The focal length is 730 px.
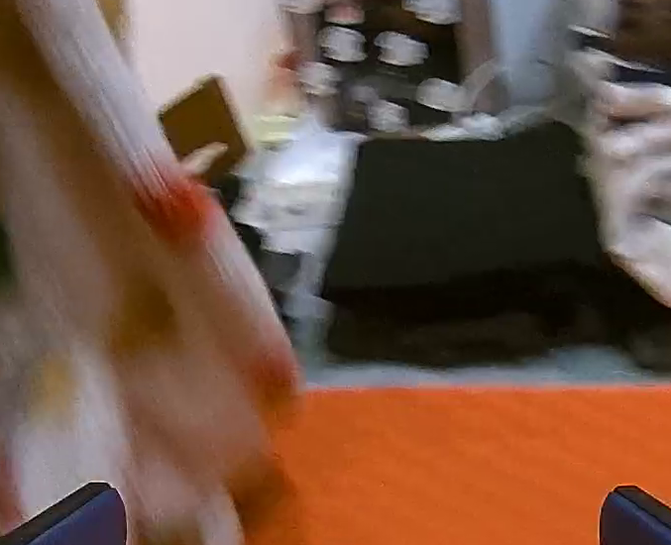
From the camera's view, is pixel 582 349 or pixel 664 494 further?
pixel 582 349

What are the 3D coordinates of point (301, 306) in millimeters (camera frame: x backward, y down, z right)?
(-724, 33, -33)

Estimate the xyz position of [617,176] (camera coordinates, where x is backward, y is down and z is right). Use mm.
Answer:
(-502, -71, 203)

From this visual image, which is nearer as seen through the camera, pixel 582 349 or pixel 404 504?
pixel 404 504

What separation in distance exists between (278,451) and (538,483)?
20.3 centimetres

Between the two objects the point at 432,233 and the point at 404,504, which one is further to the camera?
the point at 432,233

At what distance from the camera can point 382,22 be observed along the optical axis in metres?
0.926

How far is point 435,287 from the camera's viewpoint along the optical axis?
0.537 m

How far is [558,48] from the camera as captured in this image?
1.010 meters

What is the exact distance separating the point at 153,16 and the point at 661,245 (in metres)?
1.015

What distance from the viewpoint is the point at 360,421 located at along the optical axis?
1.870 feet

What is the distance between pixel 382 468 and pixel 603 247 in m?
0.228

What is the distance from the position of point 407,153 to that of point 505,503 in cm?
32.5

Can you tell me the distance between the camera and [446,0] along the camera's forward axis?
890mm

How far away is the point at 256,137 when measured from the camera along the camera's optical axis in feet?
4.081

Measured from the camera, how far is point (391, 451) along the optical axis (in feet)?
1.752

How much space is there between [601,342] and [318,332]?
0.253 metres

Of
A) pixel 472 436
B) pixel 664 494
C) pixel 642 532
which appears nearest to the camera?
pixel 642 532

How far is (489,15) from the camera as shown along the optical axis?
35.22 inches

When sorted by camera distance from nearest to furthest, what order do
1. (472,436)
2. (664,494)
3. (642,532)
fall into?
(642,532), (664,494), (472,436)

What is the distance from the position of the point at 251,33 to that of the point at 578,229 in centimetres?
84.0

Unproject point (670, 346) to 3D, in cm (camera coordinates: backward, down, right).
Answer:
(-52.1, 5.5, 25.6)

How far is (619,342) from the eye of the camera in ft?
1.853
